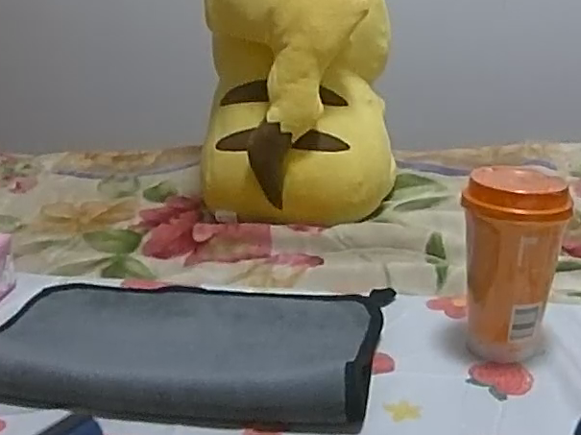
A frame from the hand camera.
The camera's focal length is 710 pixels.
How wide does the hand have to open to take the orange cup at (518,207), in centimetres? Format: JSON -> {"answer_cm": 6.4}
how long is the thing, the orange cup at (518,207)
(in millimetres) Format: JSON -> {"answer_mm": 142}
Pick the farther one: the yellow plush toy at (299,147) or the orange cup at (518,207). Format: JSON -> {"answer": "yellow plush toy"}
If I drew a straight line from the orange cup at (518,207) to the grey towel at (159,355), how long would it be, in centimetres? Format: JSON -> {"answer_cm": 27.2}
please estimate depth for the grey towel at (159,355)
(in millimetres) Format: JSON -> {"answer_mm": 496}
